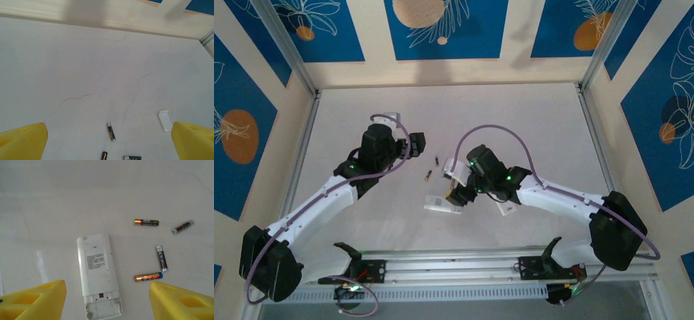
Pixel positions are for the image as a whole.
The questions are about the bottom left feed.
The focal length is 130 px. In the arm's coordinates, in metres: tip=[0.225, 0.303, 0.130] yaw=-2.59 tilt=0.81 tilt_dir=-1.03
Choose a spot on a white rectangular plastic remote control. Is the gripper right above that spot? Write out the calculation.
White rectangular plastic remote control: pixel (98, 275)
Where the gripper would land: (106, 287)
Gap right in the picture: about -0.012 m
Gap up in the picture: about 0.017 m
Picture right, in the arm's axes = (cos(yaw), sin(yaw)) = (cos(-2.59), sin(-2.59)) = (-0.852, -0.524)
Picture up, in the arm's axes = (-sin(yaw), cos(yaw)) = (0.524, -0.852)
Move = gap right * picture right + gap up * picture up = -0.012 * (-0.852, -0.524) + 0.017 * (0.524, -0.852) = (0.019, -0.008) m
Target = tip + move = (0.225, 0.303) + (0.019, -0.008) = (0.244, 0.295) m
Length of the move = sqrt(0.019^2 + (-0.008)^2) = 0.021 m
Lined up (within 0.02 m)? 0.021 >= 0.02, so no
